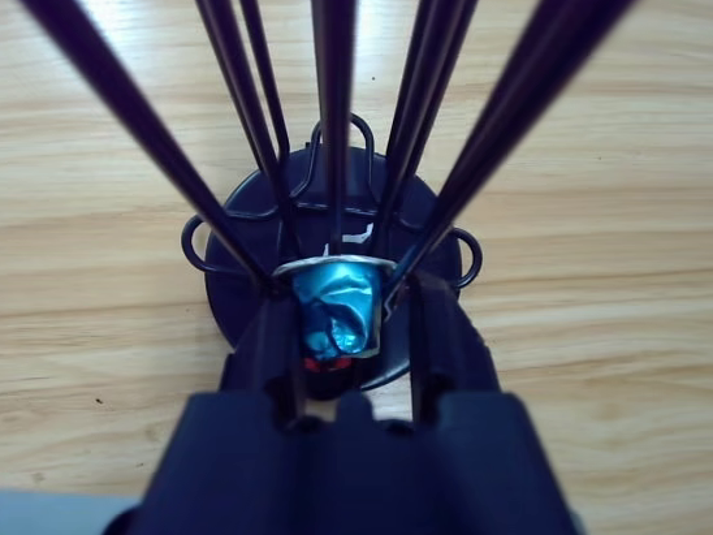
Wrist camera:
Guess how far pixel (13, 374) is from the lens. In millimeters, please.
Roughly 155 millimeters.
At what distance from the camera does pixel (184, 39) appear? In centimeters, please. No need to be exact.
Roughly 20 centimeters.
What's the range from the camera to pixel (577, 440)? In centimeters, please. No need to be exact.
Roughly 17 centimeters.
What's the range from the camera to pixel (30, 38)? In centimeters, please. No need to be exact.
Roughly 19 centimeters.
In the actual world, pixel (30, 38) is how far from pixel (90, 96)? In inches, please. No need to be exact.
Roughly 2 inches.
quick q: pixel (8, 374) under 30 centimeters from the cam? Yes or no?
Yes.
